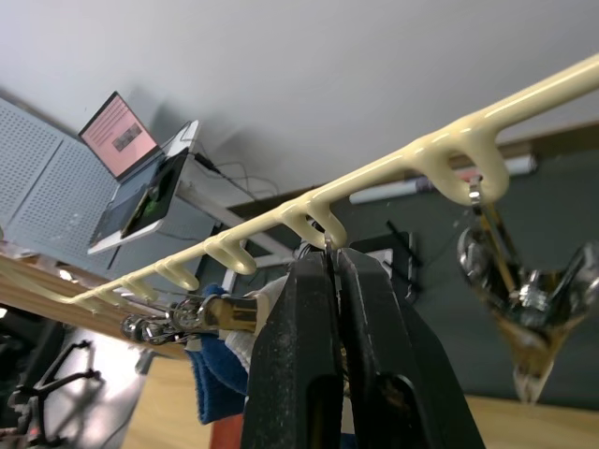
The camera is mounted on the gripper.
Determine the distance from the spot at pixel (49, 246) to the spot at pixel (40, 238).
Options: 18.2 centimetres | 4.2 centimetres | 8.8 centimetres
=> 4.2 centimetres
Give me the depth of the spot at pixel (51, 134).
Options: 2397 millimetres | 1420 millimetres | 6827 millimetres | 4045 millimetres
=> 1420 millimetres
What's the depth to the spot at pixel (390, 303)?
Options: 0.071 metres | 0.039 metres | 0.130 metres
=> 0.071 metres
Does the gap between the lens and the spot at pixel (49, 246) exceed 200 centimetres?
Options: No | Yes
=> No
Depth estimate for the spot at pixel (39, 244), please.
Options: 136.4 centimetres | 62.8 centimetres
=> 136.4 centimetres
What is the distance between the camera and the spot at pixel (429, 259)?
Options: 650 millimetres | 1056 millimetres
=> 1056 millimetres
